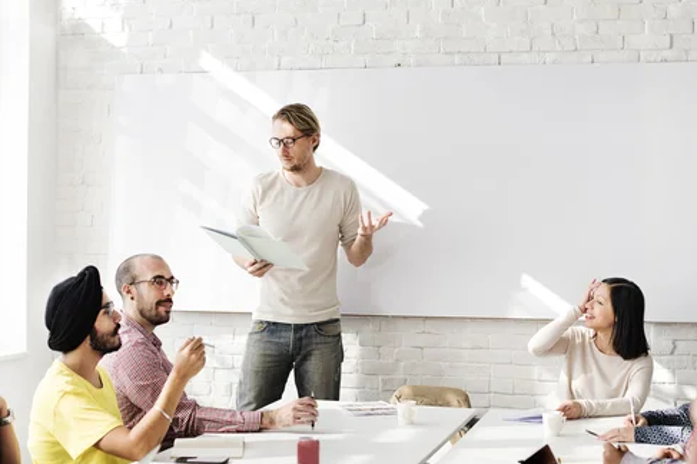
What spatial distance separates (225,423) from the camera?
329 cm

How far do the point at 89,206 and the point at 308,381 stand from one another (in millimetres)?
1705

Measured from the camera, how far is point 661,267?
188 inches

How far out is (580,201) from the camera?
16.0 feet

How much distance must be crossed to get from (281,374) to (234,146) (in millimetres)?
1270

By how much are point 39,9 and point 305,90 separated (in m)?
1.56

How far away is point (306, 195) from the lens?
4806 mm

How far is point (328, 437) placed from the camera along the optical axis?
3235 millimetres

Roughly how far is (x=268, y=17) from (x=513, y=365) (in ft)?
7.31

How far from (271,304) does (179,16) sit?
172 centimetres

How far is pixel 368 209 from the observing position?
5088mm

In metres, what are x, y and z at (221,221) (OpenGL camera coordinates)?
(-0.68, 0.06, -5.27)

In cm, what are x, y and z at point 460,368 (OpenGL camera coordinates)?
(57, -70, -502)

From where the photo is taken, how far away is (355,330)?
202 inches

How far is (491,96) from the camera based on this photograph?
4954 millimetres

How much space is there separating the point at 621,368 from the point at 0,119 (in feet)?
11.4

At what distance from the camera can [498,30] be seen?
497 centimetres

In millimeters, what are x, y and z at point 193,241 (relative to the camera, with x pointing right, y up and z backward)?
(-827, -49, -5305)
